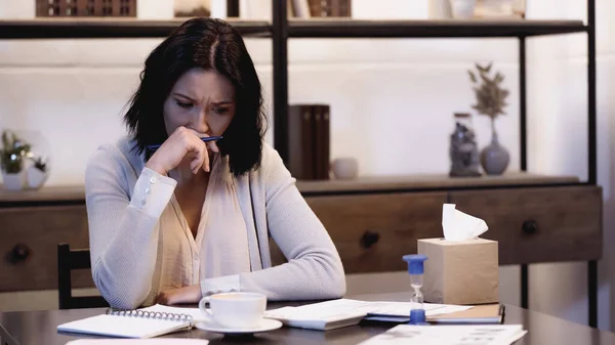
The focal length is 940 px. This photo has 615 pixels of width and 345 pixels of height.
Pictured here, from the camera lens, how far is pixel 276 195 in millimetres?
2041

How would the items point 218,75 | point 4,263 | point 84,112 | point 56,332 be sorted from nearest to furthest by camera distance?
point 56,332 < point 218,75 < point 4,263 < point 84,112

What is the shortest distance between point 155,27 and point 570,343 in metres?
1.92

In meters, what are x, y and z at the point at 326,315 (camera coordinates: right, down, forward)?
(0.03, 0.22, 1.46)

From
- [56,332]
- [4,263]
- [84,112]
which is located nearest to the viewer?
[56,332]

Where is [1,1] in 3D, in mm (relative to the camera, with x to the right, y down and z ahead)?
(-1044, -584, 3197)

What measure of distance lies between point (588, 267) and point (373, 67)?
3.52ft

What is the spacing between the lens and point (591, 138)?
126 inches

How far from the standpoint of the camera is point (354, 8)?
3486mm

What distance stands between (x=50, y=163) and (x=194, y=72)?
4.01 feet

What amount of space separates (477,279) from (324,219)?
1379mm

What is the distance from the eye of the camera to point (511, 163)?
3.73 m

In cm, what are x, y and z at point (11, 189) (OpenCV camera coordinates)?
(-91, 5, 288)

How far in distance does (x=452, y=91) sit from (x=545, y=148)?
454mm

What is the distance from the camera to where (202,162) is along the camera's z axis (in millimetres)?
1871

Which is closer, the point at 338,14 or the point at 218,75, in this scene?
the point at 218,75

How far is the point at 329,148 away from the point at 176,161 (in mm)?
1383

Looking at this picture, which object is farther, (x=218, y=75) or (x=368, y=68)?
(x=368, y=68)

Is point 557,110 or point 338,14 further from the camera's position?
point 557,110

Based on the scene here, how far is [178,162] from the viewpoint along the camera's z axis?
1.82 m

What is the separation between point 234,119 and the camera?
2057 mm

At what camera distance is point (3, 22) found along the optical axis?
2.83 meters

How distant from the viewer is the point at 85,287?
8.86 feet
